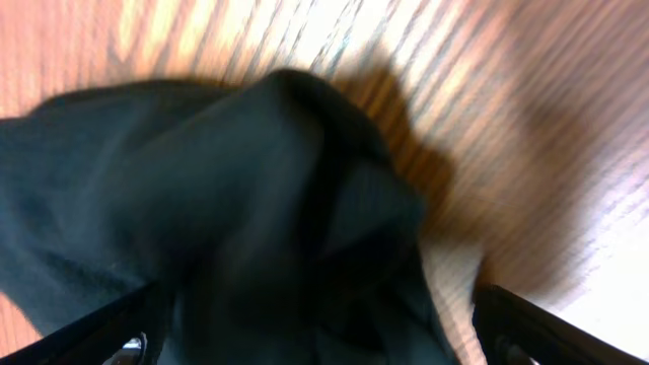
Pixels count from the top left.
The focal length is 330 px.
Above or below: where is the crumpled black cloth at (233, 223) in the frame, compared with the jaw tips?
above
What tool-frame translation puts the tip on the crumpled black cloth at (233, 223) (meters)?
left by 0.027 m / up by 0.017 m / forward by 0.016 m
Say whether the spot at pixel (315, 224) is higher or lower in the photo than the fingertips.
higher
